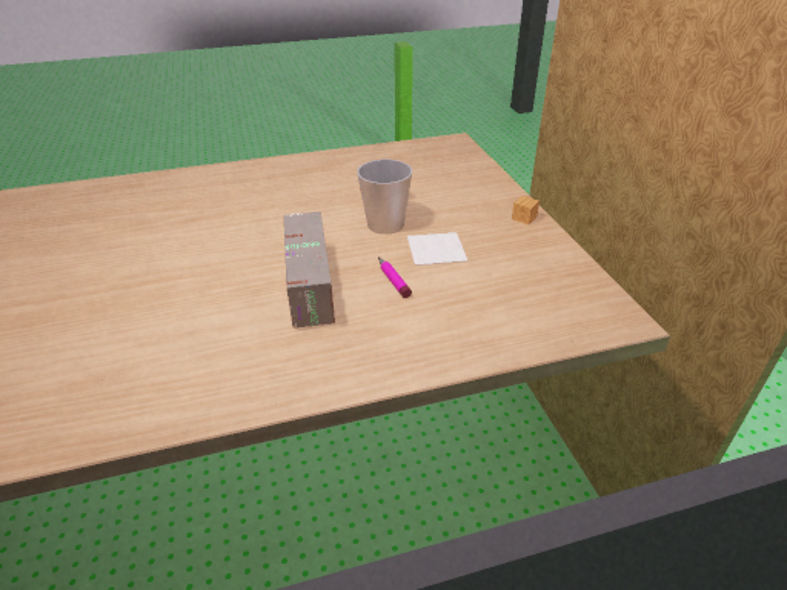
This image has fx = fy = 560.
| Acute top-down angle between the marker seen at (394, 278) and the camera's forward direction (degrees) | 24 |
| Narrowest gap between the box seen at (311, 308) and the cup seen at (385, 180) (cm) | 8.2 |
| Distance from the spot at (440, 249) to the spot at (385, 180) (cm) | 16.1 |
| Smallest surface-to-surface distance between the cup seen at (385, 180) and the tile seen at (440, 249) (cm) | 2.3 |
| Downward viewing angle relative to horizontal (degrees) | 38 |
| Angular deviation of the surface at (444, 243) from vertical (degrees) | 90 |
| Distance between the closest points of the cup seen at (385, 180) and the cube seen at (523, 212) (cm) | 18.1 |
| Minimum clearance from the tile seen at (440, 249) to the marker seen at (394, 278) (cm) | 3.8 |
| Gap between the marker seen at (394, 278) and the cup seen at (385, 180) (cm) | 7.8 |
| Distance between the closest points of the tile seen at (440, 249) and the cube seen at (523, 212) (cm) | 11.0 |
